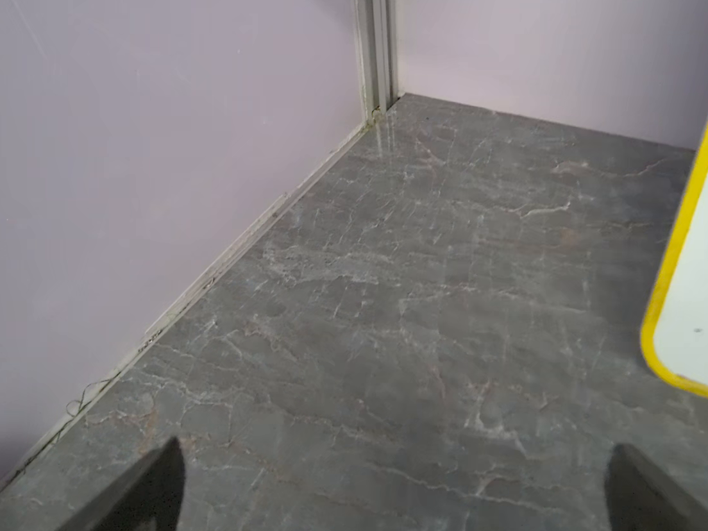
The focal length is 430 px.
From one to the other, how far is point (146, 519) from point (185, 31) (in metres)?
0.298

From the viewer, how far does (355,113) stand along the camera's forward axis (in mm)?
490

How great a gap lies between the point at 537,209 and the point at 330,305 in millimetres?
183

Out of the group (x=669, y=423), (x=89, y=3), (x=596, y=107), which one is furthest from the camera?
(x=596, y=107)

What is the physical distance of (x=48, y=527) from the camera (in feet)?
0.759

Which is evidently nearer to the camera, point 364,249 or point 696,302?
point 696,302

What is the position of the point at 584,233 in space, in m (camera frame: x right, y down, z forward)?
(0.176, -0.024, 0.318)

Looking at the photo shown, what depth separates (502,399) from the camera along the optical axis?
24.4cm

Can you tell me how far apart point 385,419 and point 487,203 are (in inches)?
7.57

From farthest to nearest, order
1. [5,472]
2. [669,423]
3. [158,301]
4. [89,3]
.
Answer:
[158,301] > [5,472] > [89,3] > [669,423]

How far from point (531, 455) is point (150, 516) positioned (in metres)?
0.192

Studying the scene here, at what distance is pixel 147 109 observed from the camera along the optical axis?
0.956ft

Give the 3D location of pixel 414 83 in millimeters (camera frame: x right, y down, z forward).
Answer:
(73, -202, 492)

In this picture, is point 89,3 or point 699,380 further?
point 89,3

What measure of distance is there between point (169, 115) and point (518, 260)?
0.268 metres

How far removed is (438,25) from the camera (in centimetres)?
43.8

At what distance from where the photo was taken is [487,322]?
0.912 feet

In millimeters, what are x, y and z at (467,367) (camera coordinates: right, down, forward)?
(68, 56, 259)

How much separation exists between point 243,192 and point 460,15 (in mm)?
276

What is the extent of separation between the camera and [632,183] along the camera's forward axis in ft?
1.152

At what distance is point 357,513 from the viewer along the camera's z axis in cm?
21.7

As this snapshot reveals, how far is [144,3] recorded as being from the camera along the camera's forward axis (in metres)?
0.268

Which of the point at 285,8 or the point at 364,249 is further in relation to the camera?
the point at 285,8
